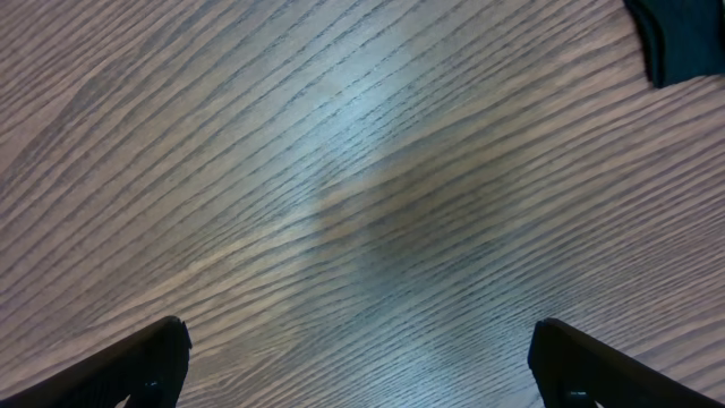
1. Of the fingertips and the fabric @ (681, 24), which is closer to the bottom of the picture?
the fingertips
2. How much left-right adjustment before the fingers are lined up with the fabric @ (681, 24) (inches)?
5.9 in right
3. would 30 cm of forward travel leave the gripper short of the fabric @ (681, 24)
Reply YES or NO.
NO
